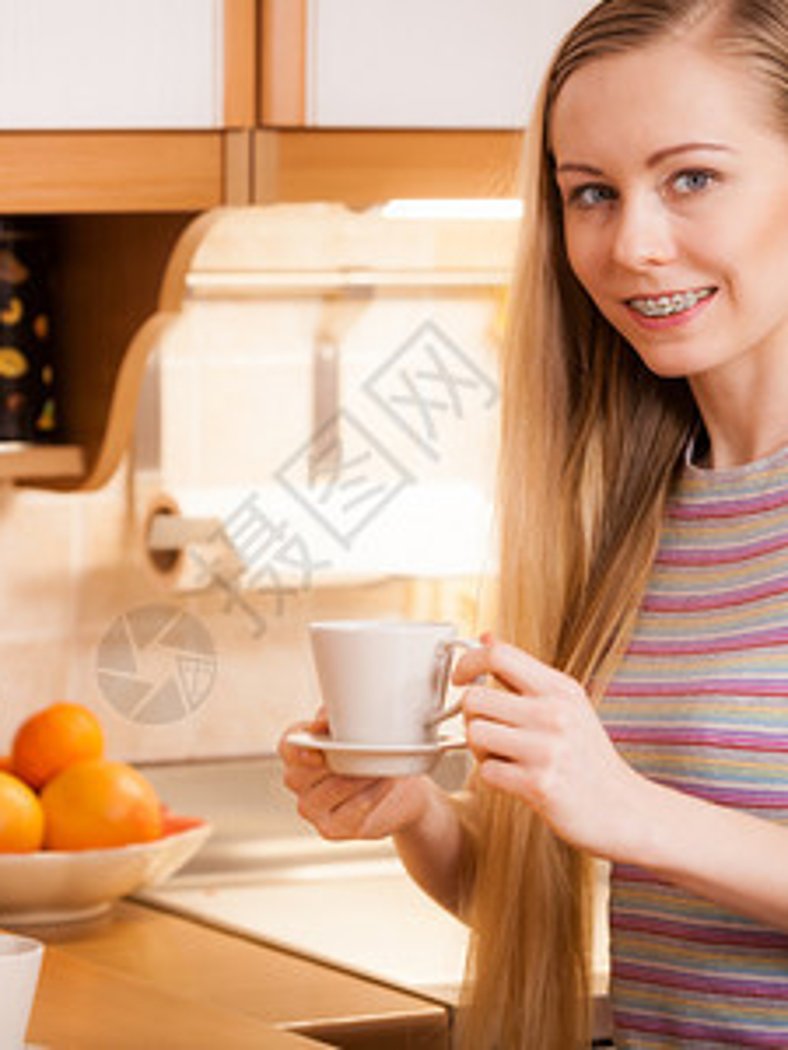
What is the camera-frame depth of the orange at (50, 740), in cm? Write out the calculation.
Edges: (9, 768), (100, 720)
Physical span parallel to the image plane ≈ 9.1 cm
Span in pixels = sqrt((100 - 9)^2 + (768 - 720)^2) = 103 px
Focal length ≈ 2570 px
Depth = focal length * physical span / span in pixels = 2570 * 9.1 / 103 = 227.1 cm
